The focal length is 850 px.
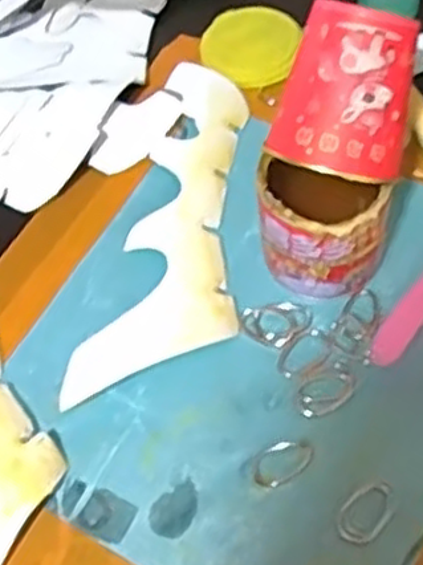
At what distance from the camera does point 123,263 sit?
47.4 cm

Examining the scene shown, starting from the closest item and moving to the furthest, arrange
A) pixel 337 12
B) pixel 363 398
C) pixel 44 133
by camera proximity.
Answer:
pixel 337 12
pixel 363 398
pixel 44 133

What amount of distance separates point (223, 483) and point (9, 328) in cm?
14.2

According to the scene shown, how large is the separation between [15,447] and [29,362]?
0.053 m

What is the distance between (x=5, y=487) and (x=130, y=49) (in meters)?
0.278

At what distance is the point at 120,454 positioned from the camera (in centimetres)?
42.3

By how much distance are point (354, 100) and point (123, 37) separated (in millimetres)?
222

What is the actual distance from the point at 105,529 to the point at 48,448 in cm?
4.6

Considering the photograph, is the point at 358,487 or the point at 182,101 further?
the point at 182,101

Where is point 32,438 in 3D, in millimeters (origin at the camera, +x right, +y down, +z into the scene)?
(-84, 73, 420)

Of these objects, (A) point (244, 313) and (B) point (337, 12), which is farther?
(A) point (244, 313)

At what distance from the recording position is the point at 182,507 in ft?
1.342

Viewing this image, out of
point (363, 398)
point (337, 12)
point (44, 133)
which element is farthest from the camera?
point (44, 133)

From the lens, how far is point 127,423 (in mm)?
429

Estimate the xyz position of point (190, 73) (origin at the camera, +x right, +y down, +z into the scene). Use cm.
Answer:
(-1.3, -13.0, 52.1)

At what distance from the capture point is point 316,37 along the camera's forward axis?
1.243 feet

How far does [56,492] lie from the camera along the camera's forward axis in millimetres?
415

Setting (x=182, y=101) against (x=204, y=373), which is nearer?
(x=204, y=373)

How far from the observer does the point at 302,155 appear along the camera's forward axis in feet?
1.266

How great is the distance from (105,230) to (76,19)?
0.560 ft

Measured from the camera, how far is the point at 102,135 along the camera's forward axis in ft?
1.637

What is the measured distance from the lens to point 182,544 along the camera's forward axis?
15.82 inches

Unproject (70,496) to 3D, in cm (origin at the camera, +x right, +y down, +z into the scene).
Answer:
(-6.5, 9.9, 41.7)
